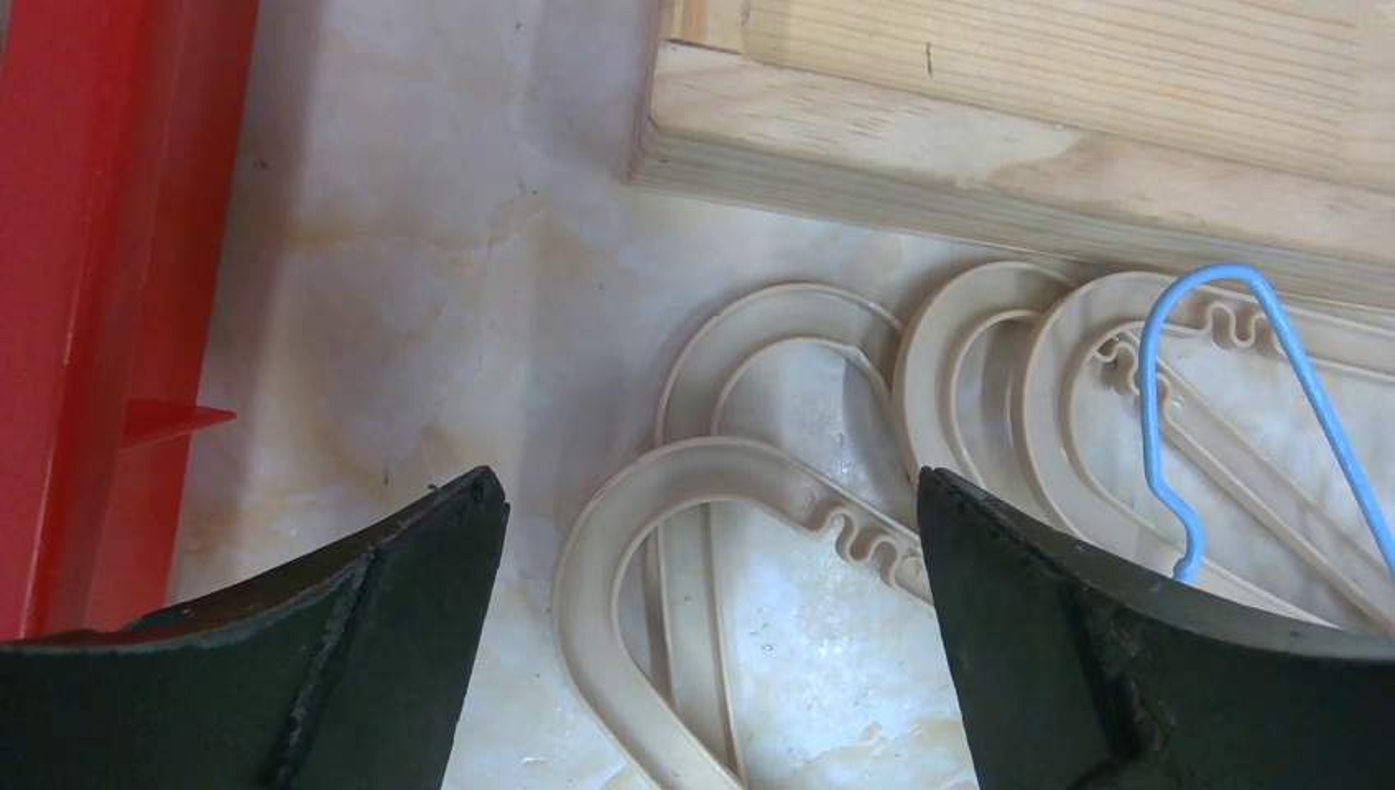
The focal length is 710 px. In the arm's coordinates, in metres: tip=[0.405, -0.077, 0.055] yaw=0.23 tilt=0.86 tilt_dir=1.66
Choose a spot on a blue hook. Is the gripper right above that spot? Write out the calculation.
Blue hook: at (1242, 272)
Spot straight below the gripper: (689, 470)
Gap right in the picture ≈ 0.131 m
Gap up in the picture ≈ 0.050 m
Picture right, in the arm's axes = (cos(yaw), sin(yaw)) = (cos(0.23), sin(0.23)) = (0.974, 0.228)
Picture up, in the arm's axes = (-sin(yaw), cos(yaw)) = (-0.228, 0.974)
Move = gap right * picture right + gap up * picture up = 0.131 * (0.974, 0.228) + 0.050 * (-0.228, 0.974) = (0.116, 0.079) m
Goal = tip + move = (0.405, -0.077) + (0.116, 0.079) = (0.521, 0.002) m
Length of the move = sqrt(0.116^2 + 0.079^2) = 0.140 m
Lined up (within 0.02 m)? 0.140 >= 0.02, so no
